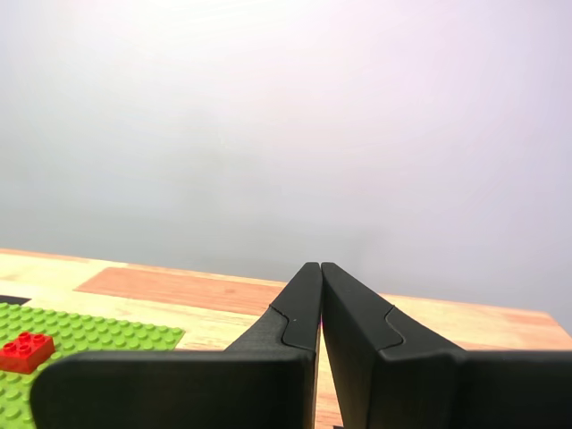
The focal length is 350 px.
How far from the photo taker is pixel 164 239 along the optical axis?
3.653 ft

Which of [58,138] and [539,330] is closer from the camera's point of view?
[539,330]

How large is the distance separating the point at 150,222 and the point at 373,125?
728 mm

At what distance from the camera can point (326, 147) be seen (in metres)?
0.955

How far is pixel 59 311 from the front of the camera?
1.420 feet

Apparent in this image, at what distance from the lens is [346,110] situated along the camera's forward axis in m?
0.918

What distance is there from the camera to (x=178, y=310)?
0.449 metres

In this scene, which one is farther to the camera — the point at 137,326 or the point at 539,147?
the point at 539,147

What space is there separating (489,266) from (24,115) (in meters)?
1.440

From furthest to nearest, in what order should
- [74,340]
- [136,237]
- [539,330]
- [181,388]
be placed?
[136,237] > [539,330] > [74,340] > [181,388]

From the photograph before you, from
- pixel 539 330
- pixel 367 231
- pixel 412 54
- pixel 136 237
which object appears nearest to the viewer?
pixel 539 330

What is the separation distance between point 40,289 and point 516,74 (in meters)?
1.040

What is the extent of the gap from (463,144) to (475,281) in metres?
0.394

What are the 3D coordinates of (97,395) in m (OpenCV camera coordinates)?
(-0.020, 0.018, 0.035)

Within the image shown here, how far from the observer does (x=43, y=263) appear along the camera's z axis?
1.810 ft

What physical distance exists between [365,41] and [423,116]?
234 millimetres

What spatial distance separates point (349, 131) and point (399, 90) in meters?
0.158

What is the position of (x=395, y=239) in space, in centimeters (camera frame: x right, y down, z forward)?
(29.5, 7.0, 100.5)

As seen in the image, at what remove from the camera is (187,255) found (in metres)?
1.120

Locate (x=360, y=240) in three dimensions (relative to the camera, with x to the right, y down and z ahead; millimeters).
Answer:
(199, 77, 1024)

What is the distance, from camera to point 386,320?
6.8cm

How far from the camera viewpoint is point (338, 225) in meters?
1.021

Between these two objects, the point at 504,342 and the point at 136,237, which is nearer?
the point at 504,342
